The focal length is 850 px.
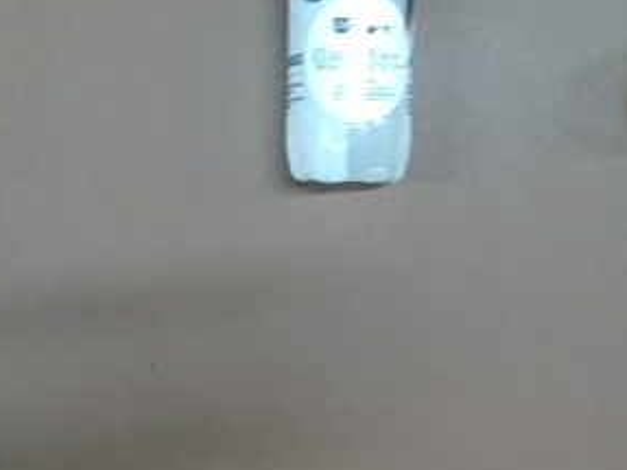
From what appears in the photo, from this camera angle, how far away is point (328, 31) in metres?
0.500

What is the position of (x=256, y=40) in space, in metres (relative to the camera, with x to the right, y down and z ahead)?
(-0.037, -0.122, 0.561)

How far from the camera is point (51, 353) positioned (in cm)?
57.8

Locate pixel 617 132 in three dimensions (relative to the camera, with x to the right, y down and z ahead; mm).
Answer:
(198, -65, 567)

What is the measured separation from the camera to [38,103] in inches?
22.12

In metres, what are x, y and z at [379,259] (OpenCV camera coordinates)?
(0.044, 0.018, 0.574)

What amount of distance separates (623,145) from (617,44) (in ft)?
0.208

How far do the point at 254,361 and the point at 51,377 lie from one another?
14.3 centimetres

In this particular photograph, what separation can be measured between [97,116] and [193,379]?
0.611ft

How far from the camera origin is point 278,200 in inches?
22.43

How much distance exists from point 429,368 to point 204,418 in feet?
0.529

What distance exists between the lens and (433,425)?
58.5cm

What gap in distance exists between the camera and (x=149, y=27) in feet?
1.832

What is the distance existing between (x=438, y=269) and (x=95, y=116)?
24.8 cm

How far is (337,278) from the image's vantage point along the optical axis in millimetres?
575

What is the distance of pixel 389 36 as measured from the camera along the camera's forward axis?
500mm

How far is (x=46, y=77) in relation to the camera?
22.05 inches

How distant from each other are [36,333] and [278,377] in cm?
17.0
